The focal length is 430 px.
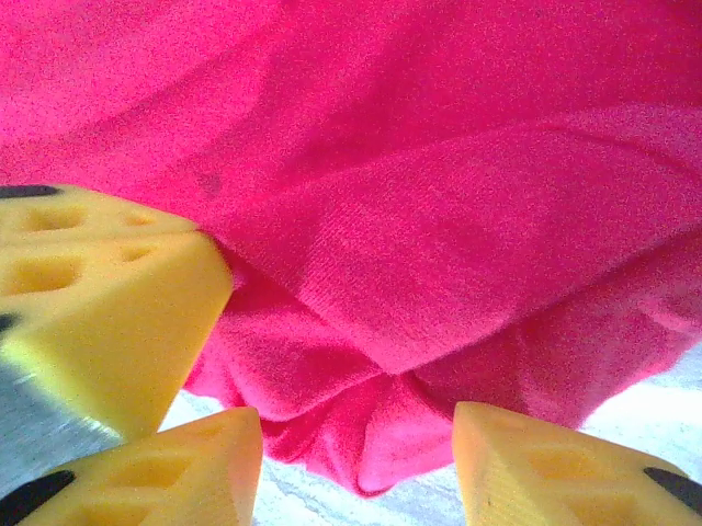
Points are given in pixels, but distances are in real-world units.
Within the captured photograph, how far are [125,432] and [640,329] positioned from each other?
0.397ft

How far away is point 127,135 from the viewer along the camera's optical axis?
227 millimetres

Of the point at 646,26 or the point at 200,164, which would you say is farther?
the point at 200,164

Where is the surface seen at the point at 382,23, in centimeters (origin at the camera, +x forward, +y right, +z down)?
(14.9, 1.0, -8.4)

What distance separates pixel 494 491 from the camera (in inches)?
2.73

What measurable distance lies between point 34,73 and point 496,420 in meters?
0.316

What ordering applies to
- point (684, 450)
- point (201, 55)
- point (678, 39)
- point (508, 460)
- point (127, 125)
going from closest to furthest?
point (508, 460) < point (678, 39) < point (684, 450) < point (201, 55) < point (127, 125)

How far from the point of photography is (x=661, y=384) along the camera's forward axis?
5.15 inches

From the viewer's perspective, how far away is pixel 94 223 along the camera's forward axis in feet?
0.274

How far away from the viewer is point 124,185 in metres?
0.234

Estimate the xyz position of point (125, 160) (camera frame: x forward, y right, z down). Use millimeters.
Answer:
(230, -123, -56)

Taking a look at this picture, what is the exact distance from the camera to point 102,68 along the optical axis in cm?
22.5

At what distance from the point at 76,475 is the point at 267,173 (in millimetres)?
137

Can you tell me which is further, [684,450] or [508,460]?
[684,450]

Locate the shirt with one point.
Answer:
(373,429)

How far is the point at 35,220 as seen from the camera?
8.4 cm

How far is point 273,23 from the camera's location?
0.170 metres

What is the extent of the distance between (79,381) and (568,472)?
0.080 m
